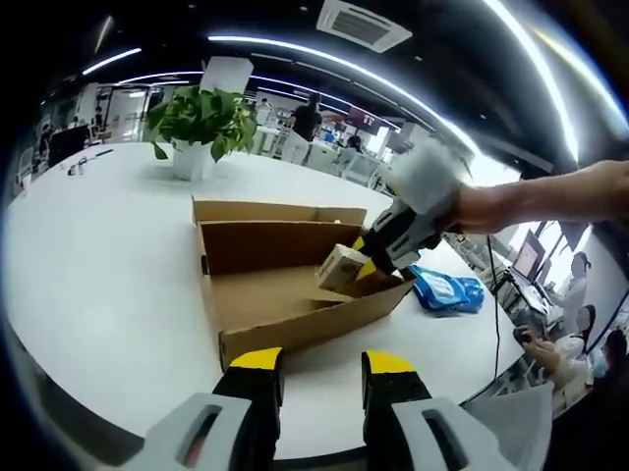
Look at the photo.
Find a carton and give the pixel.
<341, 268>

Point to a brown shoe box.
<279, 294>

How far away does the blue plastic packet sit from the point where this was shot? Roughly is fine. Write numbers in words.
forty-two centimetres

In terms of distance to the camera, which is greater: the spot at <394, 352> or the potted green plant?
the potted green plant

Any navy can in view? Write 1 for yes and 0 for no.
0

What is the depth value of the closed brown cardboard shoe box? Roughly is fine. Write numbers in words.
not in frame

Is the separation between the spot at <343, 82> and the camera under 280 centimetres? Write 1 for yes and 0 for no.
0

